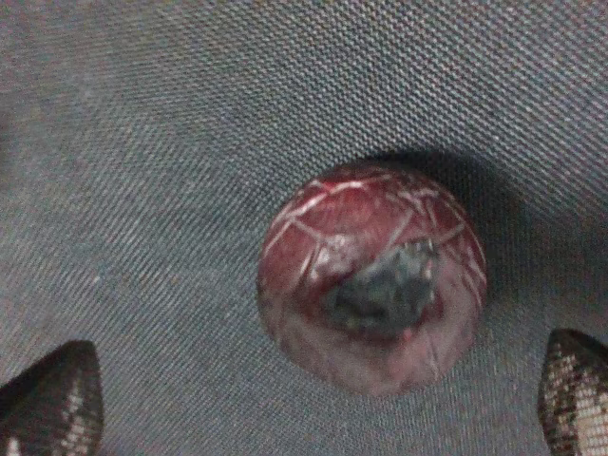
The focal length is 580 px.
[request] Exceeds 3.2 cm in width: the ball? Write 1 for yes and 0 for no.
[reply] 1
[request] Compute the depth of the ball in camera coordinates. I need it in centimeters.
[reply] 12.8 cm
